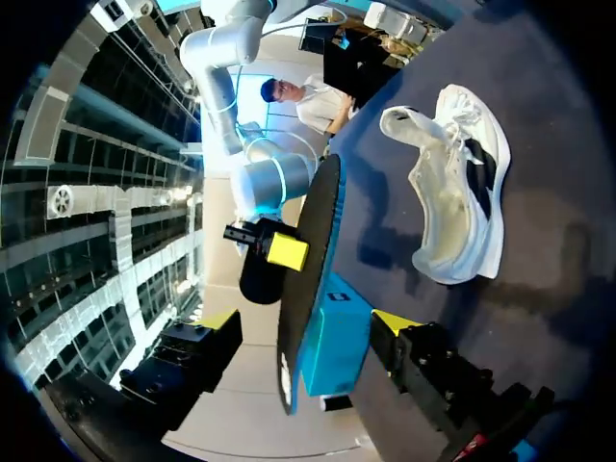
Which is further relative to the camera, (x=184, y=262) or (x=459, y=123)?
(x=184, y=262)

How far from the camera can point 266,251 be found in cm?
22.9

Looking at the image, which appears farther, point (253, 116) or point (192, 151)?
point (192, 151)

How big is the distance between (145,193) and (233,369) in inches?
179.27

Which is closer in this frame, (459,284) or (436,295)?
(459,284)

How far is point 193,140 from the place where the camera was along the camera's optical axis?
5325 mm

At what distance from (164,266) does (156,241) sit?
0.77 m

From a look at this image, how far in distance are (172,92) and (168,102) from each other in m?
0.35

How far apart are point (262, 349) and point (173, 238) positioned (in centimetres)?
485.5

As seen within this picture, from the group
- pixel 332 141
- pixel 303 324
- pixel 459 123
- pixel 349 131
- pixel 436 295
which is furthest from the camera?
pixel 332 141

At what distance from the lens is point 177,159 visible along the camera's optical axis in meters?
5.03

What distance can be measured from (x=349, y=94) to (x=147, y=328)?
626.7 centimetres

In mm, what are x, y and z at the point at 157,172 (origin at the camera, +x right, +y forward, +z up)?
(-4040, 4246, 1701)

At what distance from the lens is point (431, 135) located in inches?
5.99

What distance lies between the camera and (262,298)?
253 millimetres

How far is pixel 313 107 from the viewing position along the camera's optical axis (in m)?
1.30

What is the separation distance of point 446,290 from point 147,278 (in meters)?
5.84

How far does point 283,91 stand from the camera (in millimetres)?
1232

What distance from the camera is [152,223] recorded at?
4343 mm

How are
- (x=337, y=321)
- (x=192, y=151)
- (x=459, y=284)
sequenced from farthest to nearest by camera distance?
(x=192, y=151) > (x=337, y=321) > (x=459, y=284)

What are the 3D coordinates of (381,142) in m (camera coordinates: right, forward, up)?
(0.212, 0.505, 0.261)

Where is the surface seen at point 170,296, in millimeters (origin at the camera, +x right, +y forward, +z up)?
(-4228, 5127, -1918)

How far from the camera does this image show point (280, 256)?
0.17 metres
